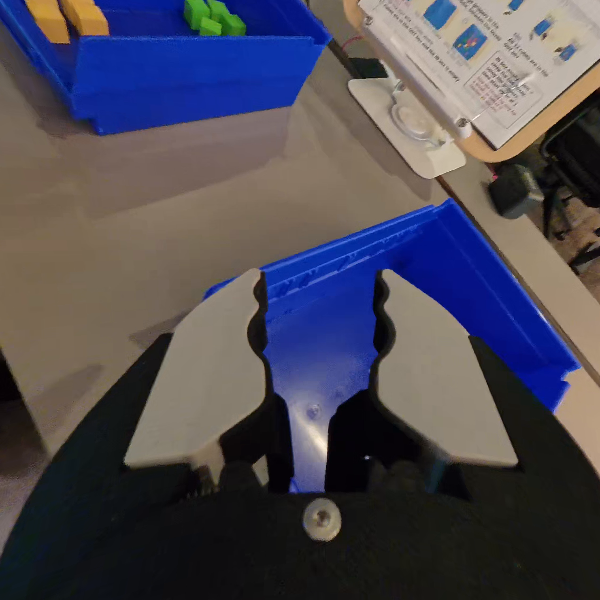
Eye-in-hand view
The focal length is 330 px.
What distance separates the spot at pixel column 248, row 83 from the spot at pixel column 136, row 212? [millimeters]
206 millimeters
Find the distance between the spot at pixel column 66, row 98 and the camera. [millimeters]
301 millimeters
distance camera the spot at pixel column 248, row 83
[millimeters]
383 millimeters
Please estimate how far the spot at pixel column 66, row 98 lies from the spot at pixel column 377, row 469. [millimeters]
418 millimeters
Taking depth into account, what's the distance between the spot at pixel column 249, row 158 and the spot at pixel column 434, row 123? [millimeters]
407 millimeters
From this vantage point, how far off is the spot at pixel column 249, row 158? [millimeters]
400 millimeters
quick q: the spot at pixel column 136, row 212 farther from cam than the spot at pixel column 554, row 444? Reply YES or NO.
YES
